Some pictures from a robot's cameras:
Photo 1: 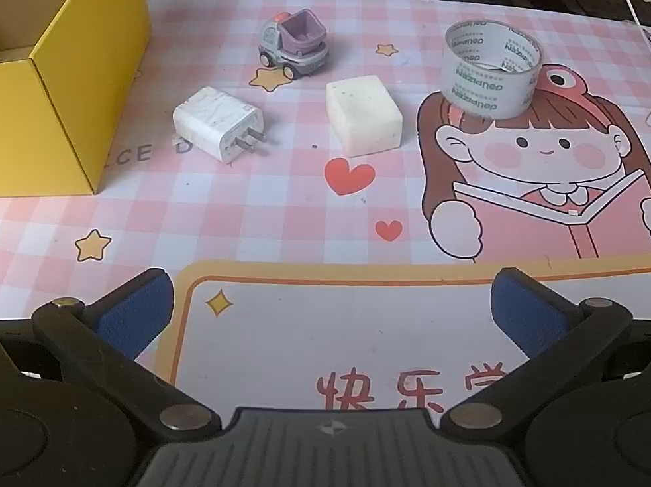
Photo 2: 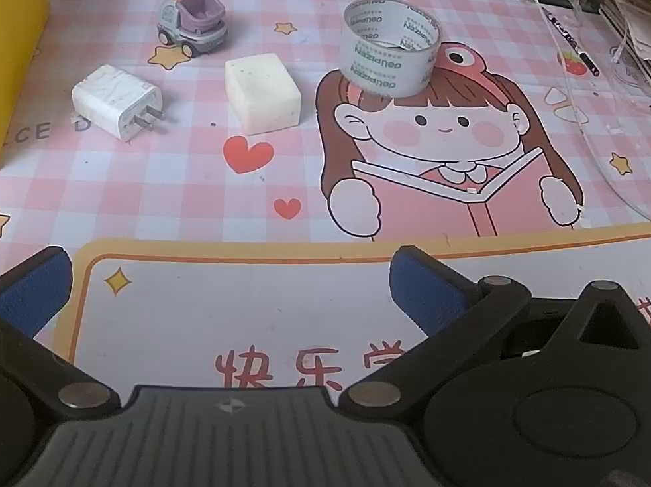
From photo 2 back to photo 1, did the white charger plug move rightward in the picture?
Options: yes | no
yes

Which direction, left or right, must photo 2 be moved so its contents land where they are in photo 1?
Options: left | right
right

